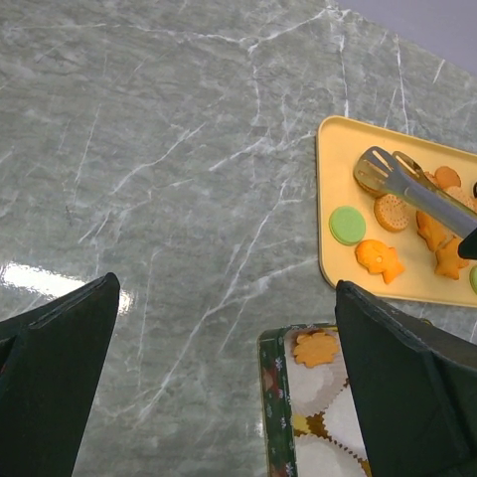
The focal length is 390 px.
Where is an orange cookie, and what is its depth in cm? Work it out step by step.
Location: (378, 257)
Edges: (361, 242), (398, 274)
Apparent size = sqrt((398 - 361)^2 + (274 - 242)^2) = 49 px
Real size: about 5.8 cm
Depth = focal length * real size / apparent size = 390 * 5.8 / 49 = 46.2 cm
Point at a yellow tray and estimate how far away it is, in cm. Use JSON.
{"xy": [345, 138], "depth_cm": 49.0}
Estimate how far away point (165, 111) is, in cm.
41.5
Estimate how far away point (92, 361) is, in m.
0.125
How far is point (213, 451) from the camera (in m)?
0.335
